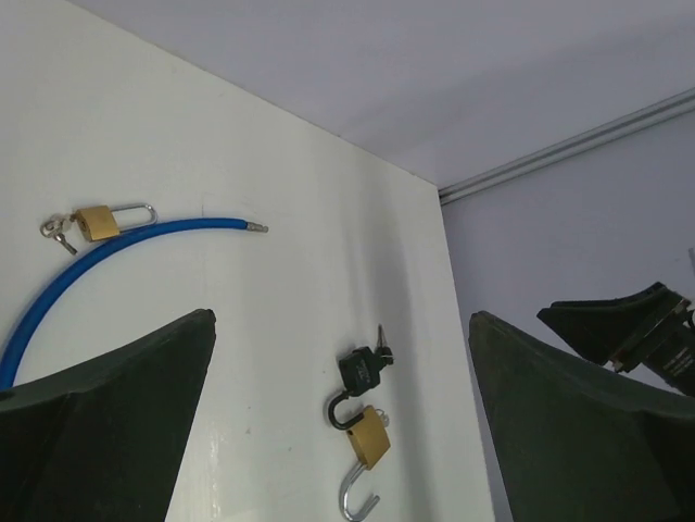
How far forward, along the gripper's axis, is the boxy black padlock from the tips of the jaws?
18.0 cm
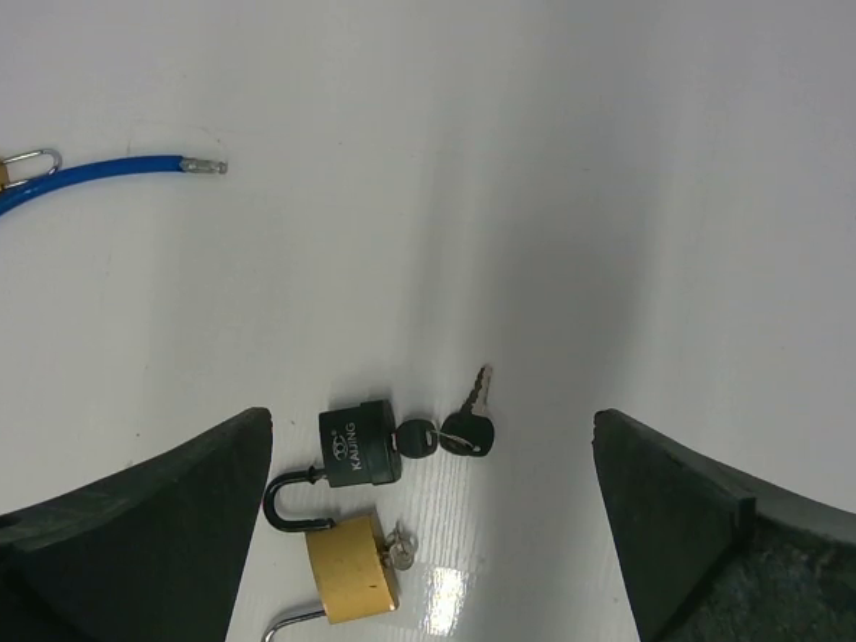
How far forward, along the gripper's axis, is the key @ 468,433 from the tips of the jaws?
12.4 cm
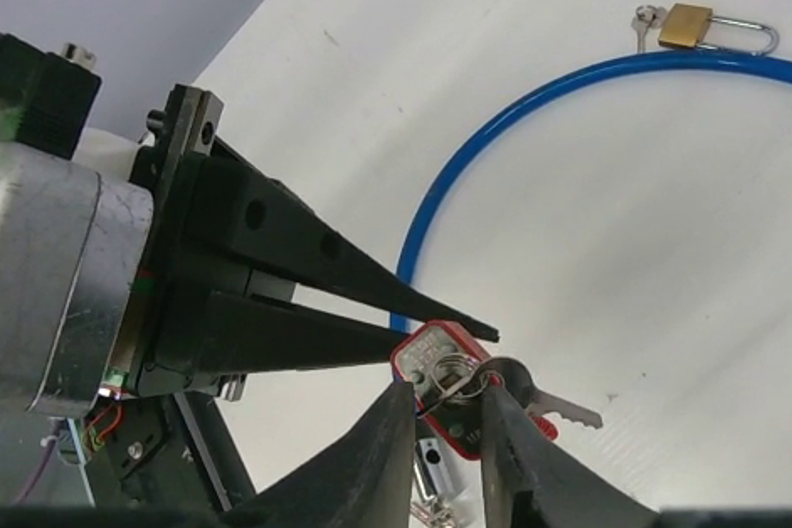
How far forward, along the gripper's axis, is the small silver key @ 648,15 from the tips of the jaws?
37.5 cm
